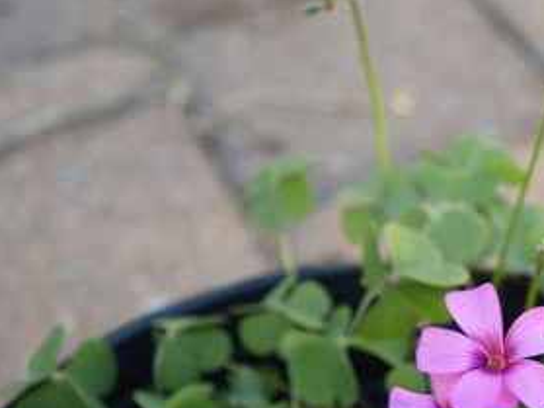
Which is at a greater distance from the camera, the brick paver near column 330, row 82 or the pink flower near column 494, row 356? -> the brick paver
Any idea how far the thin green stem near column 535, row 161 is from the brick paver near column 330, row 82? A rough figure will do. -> around 242 mm
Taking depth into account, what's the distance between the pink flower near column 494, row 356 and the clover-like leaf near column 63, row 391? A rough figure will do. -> around 122 mm
